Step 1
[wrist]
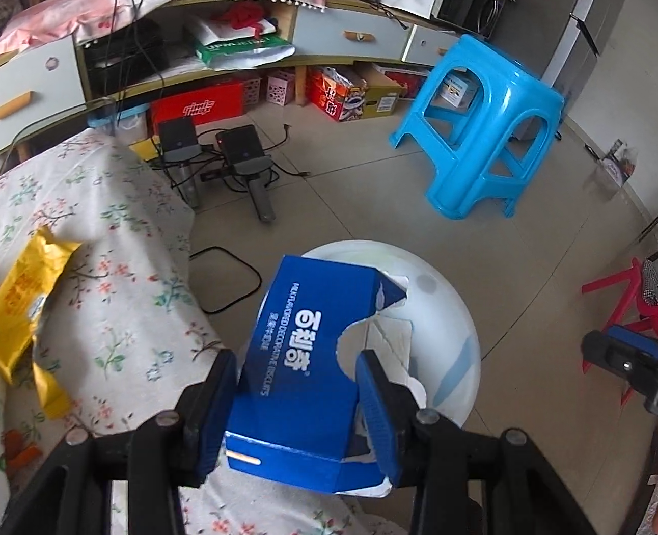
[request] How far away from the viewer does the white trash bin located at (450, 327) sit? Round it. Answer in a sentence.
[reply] I'd say 27 cm.
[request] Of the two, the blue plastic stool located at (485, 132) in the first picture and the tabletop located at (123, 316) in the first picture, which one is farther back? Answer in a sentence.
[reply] It would be the blue plastic stool.
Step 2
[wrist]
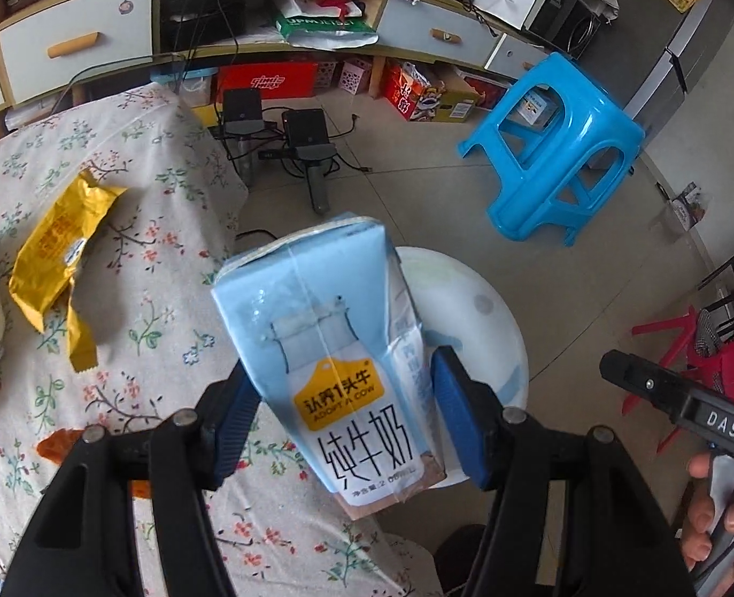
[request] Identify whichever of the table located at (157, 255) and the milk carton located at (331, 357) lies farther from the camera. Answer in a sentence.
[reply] I think the table.
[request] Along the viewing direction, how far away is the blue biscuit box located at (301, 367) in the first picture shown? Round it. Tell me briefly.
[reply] About 11 cm from the camera.
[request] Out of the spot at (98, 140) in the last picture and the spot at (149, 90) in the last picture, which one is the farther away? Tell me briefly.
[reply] Probably the spot at (149, 90) in the last picture.
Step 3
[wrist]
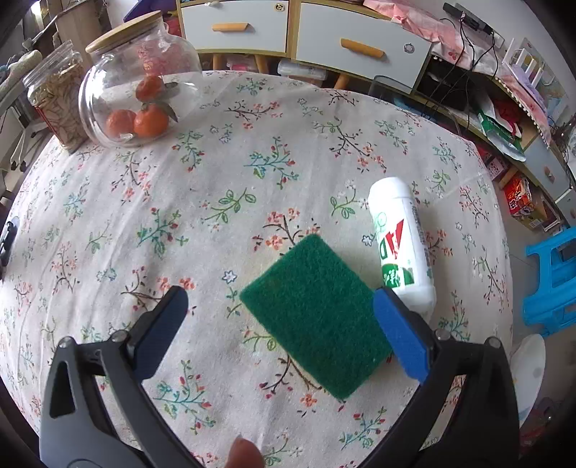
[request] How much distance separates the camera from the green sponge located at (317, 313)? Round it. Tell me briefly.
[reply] Roughly 11 cm.
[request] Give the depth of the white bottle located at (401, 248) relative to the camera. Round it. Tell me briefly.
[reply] 12 cm.
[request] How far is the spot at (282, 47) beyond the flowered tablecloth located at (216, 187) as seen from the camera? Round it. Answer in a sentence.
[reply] Depth difference is 33 cm.
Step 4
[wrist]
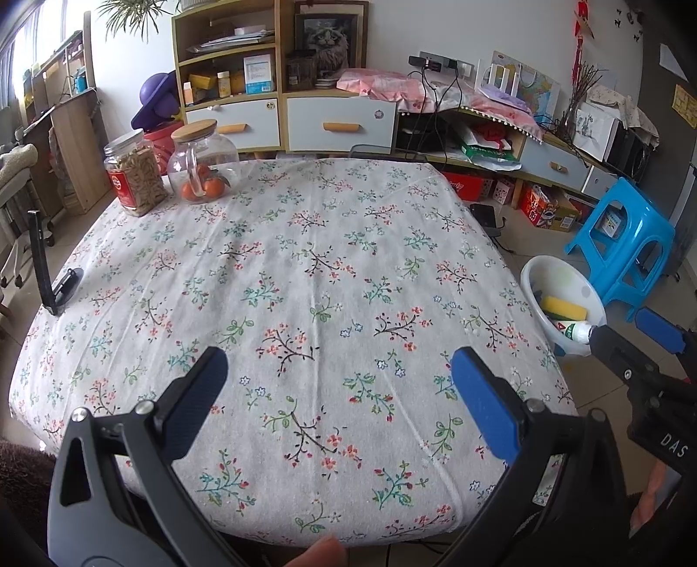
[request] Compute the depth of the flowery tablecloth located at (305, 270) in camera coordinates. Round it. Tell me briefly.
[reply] About 31 cm.
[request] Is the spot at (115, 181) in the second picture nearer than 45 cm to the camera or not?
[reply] Yes
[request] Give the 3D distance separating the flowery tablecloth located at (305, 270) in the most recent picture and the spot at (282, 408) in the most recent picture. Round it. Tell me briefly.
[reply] Somewhere around 16 cm.
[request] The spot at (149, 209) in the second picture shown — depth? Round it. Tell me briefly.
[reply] 20 cm or so.
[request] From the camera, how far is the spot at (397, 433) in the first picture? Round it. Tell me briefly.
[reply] 7 cm from the camera.
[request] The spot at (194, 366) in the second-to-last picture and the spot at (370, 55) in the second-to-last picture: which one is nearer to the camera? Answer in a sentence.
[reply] The spot at (194, 366) in the second-to-last picture is closest.
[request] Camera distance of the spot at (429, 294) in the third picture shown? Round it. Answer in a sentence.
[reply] I'd say 11 cm.
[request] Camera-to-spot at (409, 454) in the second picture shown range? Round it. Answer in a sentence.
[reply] Its depth is about 11 cm.
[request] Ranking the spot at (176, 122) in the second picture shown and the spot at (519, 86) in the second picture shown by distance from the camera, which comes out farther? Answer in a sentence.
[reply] The spot at (519, 86) in the second picture shown is the farther one.
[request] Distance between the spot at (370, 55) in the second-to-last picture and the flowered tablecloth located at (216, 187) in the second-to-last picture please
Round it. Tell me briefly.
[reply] Estimated: 60 cm.
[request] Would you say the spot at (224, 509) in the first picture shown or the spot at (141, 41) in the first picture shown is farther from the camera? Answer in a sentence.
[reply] The spot at (141, 41) in the first picture shown, it's more distant.
